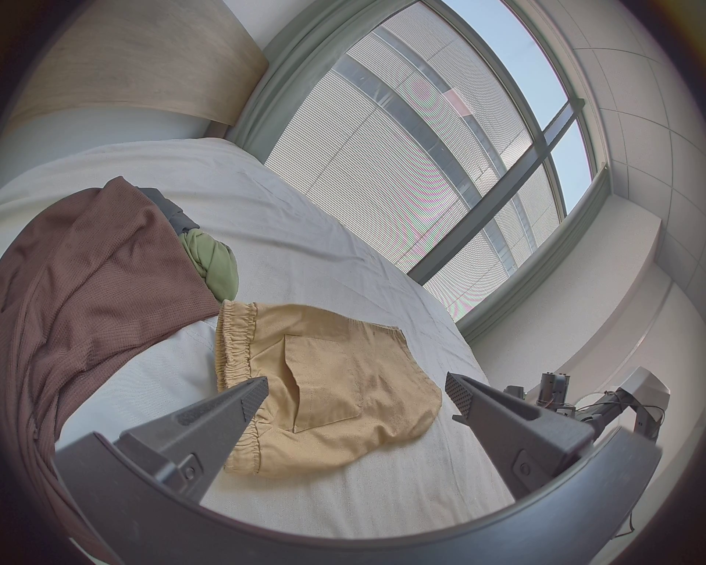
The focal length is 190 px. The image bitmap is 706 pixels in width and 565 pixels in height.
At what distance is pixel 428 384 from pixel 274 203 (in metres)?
0.726

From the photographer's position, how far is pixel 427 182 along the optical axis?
111.8cm

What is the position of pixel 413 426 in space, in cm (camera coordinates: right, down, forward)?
(10.9, 25.4, 27.8)

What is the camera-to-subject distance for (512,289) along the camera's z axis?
1.434 meters

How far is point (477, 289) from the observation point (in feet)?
5.082

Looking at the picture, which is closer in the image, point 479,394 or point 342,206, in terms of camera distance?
point 479,394

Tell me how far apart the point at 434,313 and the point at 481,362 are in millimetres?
1082

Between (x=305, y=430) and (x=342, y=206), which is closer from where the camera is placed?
(x=305, y=430)

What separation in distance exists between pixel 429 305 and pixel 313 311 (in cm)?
104.1

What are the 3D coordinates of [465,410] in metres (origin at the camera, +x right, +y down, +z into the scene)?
(0.053, 0.059, 0.070)

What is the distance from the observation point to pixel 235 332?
0.511ft

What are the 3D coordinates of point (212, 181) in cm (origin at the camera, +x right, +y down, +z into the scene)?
(-38.3, -27.9, 41.1)

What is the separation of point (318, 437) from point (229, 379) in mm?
131

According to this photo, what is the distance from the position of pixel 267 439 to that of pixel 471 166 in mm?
1630

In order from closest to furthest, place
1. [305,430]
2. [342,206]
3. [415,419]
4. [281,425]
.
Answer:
1. [281,425]
2. [305,430]
3. [415,419]
4. [342,206]

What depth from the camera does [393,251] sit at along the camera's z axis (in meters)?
1.387

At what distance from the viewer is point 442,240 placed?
138.0cm

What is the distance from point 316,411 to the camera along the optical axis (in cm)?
19.2

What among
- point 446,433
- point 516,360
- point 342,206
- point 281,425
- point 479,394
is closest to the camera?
point 479,394

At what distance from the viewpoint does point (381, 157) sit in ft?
3.344

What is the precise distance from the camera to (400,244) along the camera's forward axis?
135.8 cm

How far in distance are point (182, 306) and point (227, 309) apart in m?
0.065

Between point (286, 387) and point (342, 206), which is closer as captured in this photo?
point (286, 387)
